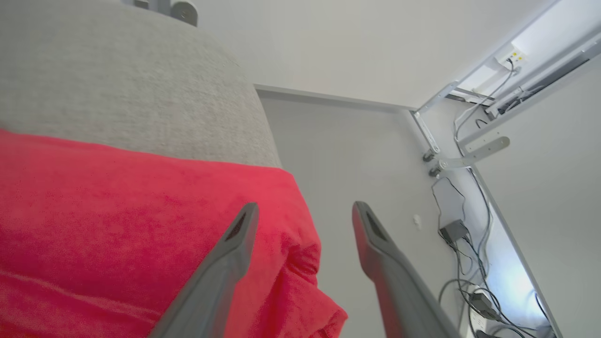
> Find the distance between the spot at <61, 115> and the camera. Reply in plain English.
The z-distance from the camera to the spot at <61, 115> is 0.160 m.
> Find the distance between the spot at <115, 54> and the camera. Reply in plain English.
The z-distance from the camera to the spot at <115, 54> is 0.218 m.
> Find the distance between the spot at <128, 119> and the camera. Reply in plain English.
The z-distance from the camera to the spot at <128, 119> is 0.185 m.
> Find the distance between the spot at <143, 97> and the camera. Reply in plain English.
The z-distance from the camera to the spot at <143, 97> is 0.204 m.
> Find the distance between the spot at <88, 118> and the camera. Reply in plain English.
The z-distance from the camera to the spot at <88, 118> is 0.169 m.
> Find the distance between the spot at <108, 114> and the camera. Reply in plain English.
The z-distance from the camera to the spot at <108, 114> is 0.179 m.
